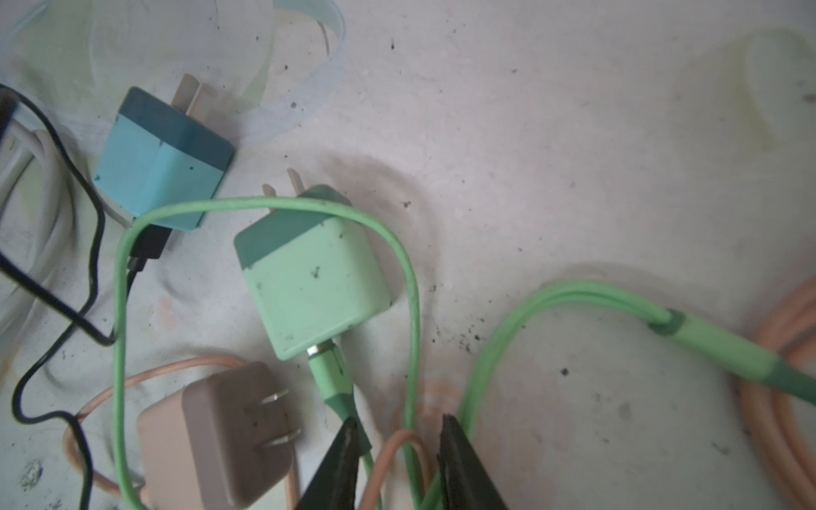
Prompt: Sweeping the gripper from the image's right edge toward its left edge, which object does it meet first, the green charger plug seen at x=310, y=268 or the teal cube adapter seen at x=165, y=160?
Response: the green charger plug

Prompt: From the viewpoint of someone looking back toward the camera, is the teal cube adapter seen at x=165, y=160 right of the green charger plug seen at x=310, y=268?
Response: yes

